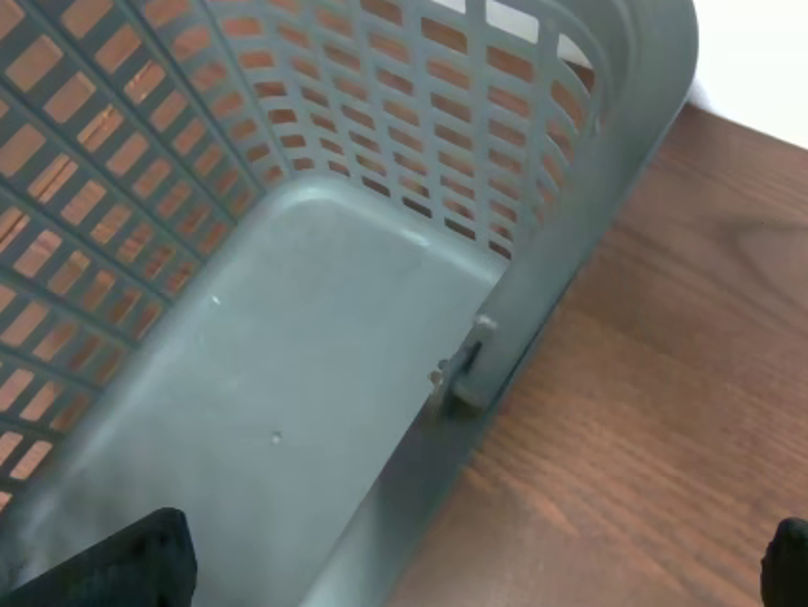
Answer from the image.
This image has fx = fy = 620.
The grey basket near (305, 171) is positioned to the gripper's left.
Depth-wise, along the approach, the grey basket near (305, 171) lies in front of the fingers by 393 mm.
